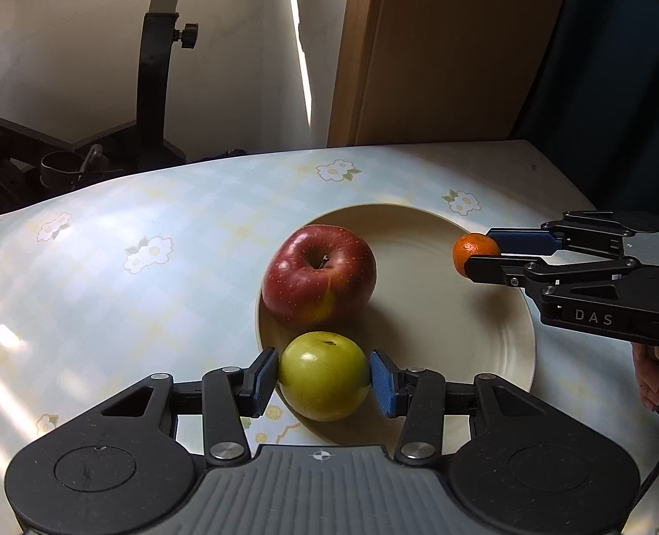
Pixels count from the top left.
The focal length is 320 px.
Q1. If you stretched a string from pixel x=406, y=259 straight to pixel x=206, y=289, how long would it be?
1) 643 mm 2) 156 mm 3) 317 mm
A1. 2

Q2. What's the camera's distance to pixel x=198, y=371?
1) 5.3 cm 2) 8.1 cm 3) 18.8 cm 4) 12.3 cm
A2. 3

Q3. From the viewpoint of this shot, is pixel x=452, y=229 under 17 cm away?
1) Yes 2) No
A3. 2

